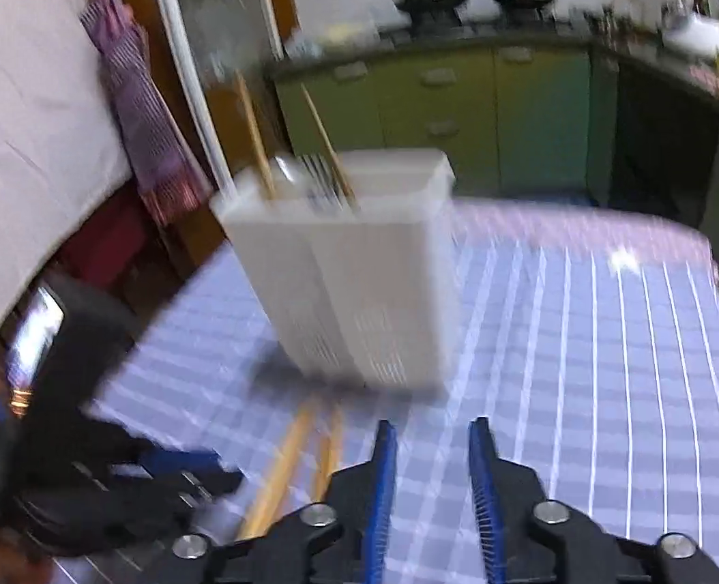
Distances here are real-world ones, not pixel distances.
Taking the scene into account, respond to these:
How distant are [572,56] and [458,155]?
65.7cm

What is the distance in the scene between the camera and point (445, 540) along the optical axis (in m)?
0.216

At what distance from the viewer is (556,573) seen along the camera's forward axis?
5.6 cm

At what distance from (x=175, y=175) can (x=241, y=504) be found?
1.226 m

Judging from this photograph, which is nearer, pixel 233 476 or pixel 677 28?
pixel 233 476

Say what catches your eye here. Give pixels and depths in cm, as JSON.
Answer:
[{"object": "holder", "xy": [362, 278], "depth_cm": 24.4}, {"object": "table", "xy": [635, 361], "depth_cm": 27.4}, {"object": "cloth", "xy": [136, 88], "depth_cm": 101.0}]

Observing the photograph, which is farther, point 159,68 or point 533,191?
point 533,191

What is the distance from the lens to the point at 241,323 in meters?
0.426

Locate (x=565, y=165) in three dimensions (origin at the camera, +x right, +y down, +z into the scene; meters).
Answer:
(0.890, -0.586, 1.649)

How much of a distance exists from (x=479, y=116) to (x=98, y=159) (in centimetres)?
140.8

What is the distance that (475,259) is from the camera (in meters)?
0.415

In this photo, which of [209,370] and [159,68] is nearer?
[209,370]

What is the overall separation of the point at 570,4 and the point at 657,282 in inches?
80.23

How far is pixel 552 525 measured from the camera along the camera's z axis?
66mm

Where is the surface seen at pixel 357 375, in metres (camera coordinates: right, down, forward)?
(-0.002, 0.064, 0.323)

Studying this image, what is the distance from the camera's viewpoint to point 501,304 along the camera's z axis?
356 millimetres

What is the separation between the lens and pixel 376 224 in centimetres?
21.3

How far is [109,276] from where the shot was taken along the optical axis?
1268 mm
